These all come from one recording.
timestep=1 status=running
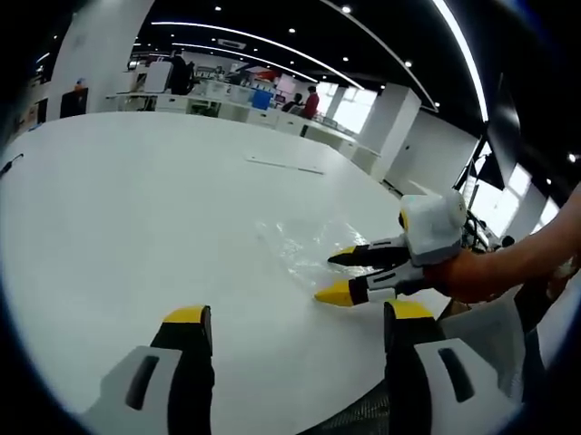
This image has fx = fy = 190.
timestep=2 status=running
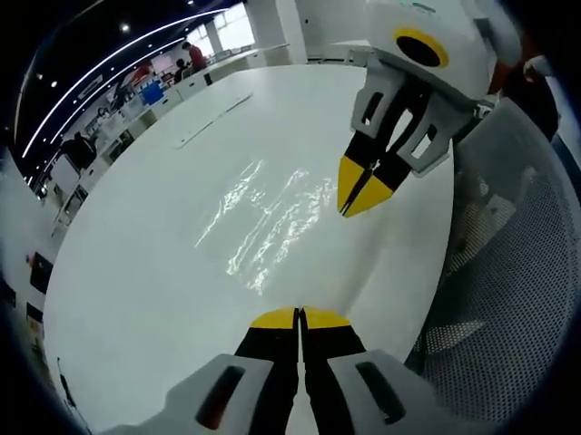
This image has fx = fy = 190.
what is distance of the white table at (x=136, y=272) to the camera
The white table at (x=136, y=272) has a depth from the camera of 9.4 inches.
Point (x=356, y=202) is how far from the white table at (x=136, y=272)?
The straight-line distance between the white table at (x=136, y=272) and point (x=356, y=202) is 13.8 inches.
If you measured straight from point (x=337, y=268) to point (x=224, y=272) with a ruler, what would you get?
The 3D distance between point (x=337, y=268) and point (x=224, y=272) comes to 5.1 inches.
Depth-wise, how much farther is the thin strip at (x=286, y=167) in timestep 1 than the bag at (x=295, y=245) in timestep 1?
The depth offset of the thin strip at (x=286, y=167) in timestep 1 relative to the bag at (x=295, y=245) in timestep 1 is 11.3 inches.
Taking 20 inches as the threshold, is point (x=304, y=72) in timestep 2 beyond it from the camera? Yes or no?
Yes
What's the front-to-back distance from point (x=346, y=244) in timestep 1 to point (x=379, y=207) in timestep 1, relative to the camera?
The camera's distance to point (x=379, y=207) in timestep 1 is greater than its distance to point (x=346, y=244) in timestep 1 by 9.6 inches.
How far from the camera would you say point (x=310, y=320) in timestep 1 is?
Along the camera's viewing axis, point (x=310, y=320) in timestep 1 is 8.2 inches out.
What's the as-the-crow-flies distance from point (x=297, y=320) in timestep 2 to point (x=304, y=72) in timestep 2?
Measured in 3D, the distance from point (x=297, y=320) in timestep 2 to point (x=304, y=72) in timestep 2 is 32.7 inches.
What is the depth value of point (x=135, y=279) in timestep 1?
Point (x=135, y=279) in timestep 1 has a depth from the camera of 6.2 inches.
